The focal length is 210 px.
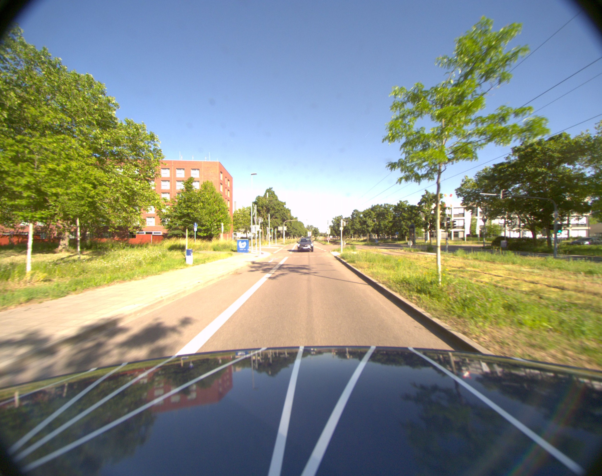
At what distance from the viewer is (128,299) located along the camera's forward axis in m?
5.82

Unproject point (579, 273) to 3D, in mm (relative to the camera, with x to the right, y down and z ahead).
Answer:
(10975, 1313, 8357)

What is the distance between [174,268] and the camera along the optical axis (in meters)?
10.6

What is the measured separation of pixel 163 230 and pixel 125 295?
1979 inches

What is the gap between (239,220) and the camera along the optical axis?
75.5 meters

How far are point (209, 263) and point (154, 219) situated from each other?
49.8 m

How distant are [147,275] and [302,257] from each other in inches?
456

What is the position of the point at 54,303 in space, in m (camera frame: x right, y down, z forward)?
(-6.11, 1.56, 5.21)

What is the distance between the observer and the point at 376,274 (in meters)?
7.70

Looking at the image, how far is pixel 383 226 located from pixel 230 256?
62.0m

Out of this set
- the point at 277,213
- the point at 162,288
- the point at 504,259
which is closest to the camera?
the point at 162,288

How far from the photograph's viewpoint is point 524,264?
422 inches

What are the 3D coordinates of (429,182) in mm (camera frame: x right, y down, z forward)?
(3861, -1748, 6413)

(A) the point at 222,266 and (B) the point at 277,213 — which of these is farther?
(B) the point at 277,213

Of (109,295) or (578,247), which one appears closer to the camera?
(109,295)

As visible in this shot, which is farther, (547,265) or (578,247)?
(578,247)

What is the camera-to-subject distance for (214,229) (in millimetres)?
43085

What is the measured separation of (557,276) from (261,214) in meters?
41.9

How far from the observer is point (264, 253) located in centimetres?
2307

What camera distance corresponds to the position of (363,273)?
27.5 feet

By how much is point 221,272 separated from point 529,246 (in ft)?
110

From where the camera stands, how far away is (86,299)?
227 inches

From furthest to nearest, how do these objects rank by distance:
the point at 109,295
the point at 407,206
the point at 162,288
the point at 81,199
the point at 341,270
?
the point at 407,206, the point at 81,199, the point at 341,270, the point at 162,288, the point at 109,295
